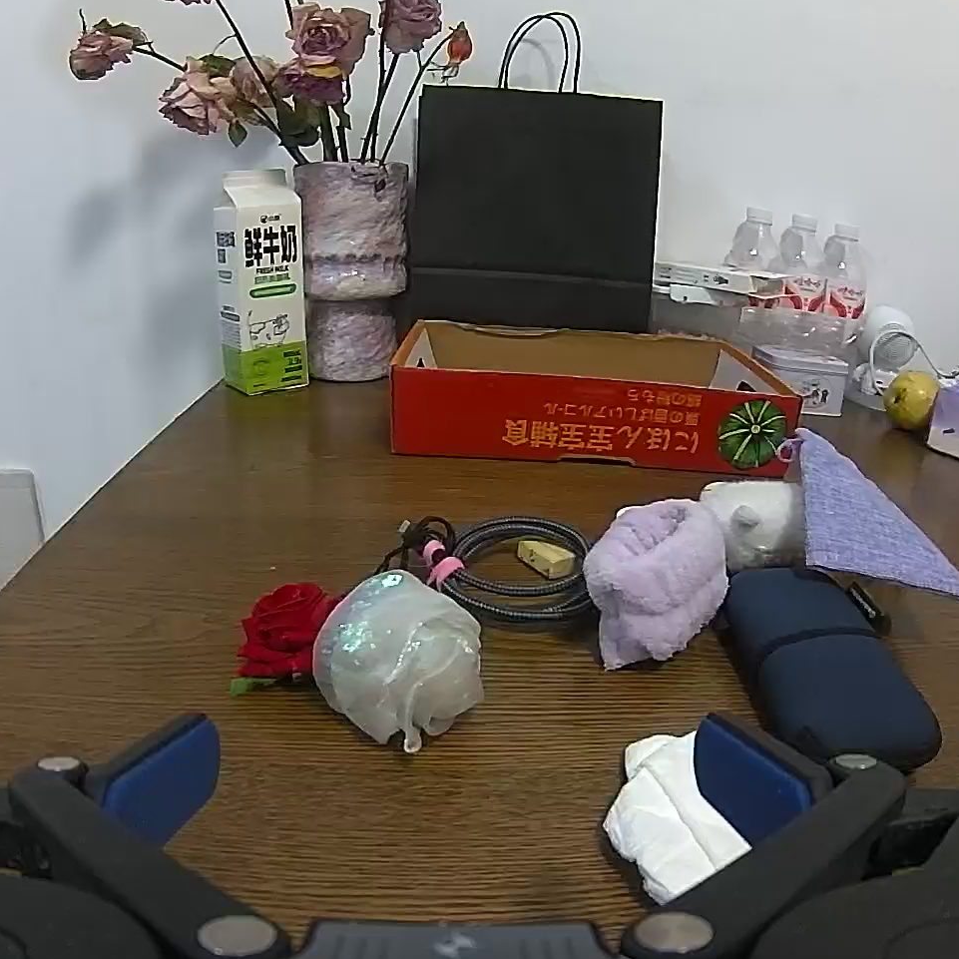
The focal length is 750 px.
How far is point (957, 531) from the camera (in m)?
0.490
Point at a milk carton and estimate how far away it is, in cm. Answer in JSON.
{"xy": [258, 214], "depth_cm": 66.4}
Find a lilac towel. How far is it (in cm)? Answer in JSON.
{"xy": [658, 569], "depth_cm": 31.0}
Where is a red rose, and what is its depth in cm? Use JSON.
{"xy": [286, 619], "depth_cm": 30.7}
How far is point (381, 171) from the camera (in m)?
0.685
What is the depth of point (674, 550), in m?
0.322
